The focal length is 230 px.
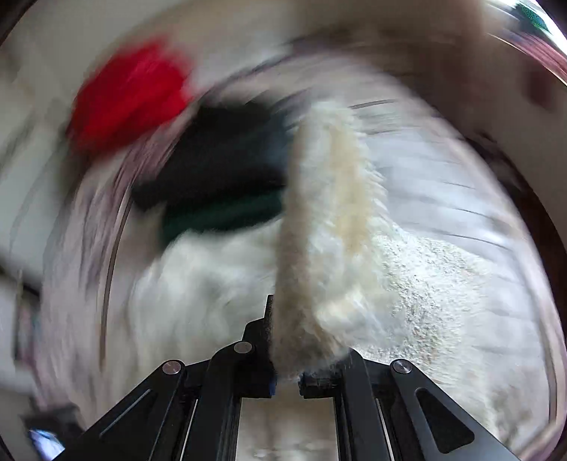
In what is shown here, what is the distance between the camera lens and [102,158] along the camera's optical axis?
787 millimetres

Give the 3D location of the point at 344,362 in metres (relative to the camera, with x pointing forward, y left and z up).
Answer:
(0.066, -0.020, -0.044)

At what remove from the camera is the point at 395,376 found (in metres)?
0.056

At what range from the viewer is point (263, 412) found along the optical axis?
0.166 m

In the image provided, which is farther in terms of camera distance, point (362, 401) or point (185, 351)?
point (185, 351)

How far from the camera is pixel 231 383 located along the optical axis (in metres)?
0.058

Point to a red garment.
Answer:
[130, 96]

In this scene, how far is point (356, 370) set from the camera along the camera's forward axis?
6.1 centimetres

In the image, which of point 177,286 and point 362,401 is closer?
point 362,401

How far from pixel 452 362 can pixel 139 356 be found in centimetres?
34.7

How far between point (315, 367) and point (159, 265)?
0.241 metres

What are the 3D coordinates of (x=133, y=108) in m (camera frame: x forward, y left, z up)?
(0.723, 0.632, 0.527)

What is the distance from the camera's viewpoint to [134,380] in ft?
0.670

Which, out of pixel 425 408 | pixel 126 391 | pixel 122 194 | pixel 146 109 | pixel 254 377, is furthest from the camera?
pixel 146 109

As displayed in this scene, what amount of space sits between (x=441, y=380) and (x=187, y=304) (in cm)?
26.7

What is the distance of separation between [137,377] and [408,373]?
0.305 m

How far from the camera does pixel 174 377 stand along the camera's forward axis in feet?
0.190

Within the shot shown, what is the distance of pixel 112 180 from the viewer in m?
0.571
